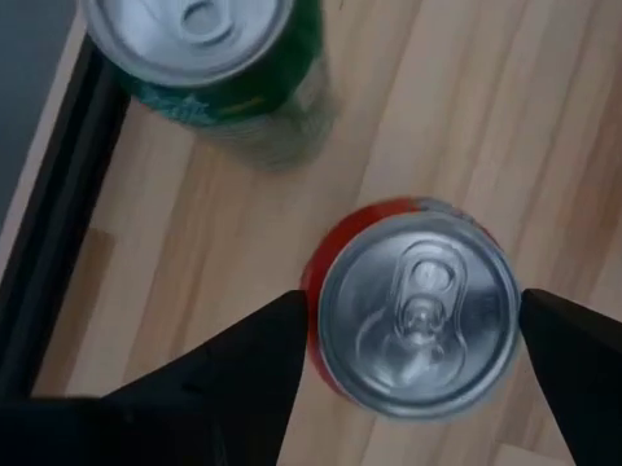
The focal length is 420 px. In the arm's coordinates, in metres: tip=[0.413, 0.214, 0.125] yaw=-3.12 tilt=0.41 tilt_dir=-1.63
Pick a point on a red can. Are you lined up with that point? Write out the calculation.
Red can: at (416, 387)
Where the gripper would land: (410, 310)
Error right in the picture ≈ 0.001 m
Error up in the picture ≈ -0.018 m
Picture right, in the arm's axes = (cos(yaw), sin(yaw)) = (cos(-3.12), sin(-3.12)) = (-1.000, -0.022)
Picture up, in the arm's axes = (-sin(yaw), cos(yaw)) = (0.022, -1.000)
Move = error right × picture right + error up × picture up = 0.001 × (-1.000, -0.022) + (-0.018) × (0.022, -1.000) = (-0.001, 0.018) m
New position = tip + move = (0.413, 0.214) + (-0.001, 0.018) = (0.412, 0.232) m
Distance to move = √((-0.001)² + 0.018²) = 0.018 m
Lined up (within 0.02 m)? 0.018 < 0.02, so yes
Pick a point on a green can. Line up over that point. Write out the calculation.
Green can: at (214, 52)
Where the gripper would land: (410, 310)
Error right in the picture ≈ -0.050 m
Error up in the picture ≈ 0.065 m
Picture right, in the arm's axes = (cos(yaw), sin(yaw)) = (cos(-3.12), sin(-3.12)) = (-1.000, -0.022)
Picture up, in the arm's axes = (-sin(yaw), cos(yaw)) = (0.022, -1.000)
Move = error right × picture right + error up × picture up = -0.050 × (-1.000, -0.022) + 0.065 × (0.022, -1.000) = (0.051, -0.064) m
New position = tip + move = (0.413, 0.214) + (0.051, -0.064) = (0.464, 0.150) m
Distance to move = √(0.051² + (-0.064)²) = 0.082 m
Already lined up (within 0.02 m)? 0.082 ≥ 0.02, so no
